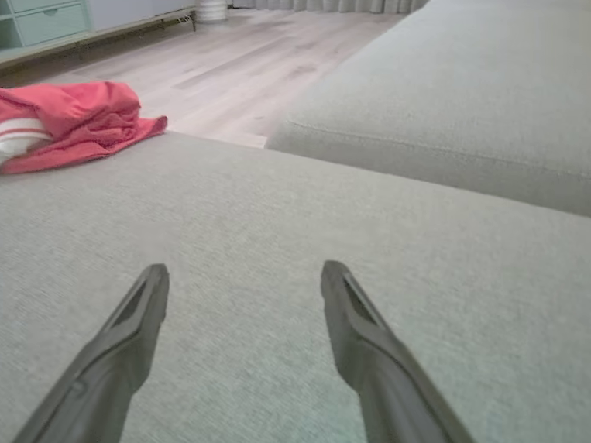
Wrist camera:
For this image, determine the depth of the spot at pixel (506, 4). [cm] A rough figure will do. 117
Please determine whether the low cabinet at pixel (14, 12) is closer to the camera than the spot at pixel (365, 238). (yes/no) no
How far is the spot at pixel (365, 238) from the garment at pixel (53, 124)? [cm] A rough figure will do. 30
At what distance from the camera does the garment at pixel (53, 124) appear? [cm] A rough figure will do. 33
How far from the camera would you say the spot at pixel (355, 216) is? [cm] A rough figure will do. 27
